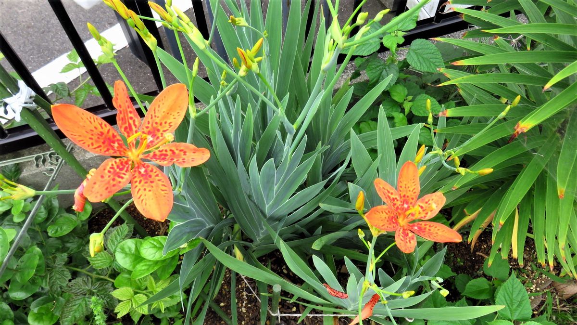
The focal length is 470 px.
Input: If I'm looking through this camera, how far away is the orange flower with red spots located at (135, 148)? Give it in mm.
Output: Estimated at 175 mm.
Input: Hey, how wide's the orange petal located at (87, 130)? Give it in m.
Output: roughly 0.012 m
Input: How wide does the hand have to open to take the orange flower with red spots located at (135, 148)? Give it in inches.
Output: Best guess: 2.2 in.
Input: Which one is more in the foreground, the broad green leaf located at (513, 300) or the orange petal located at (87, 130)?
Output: That's the orange petal.
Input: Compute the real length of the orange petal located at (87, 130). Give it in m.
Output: Around 0.030 m, longest side.
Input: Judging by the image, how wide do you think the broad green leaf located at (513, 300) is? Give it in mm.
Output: roughly 27 mm
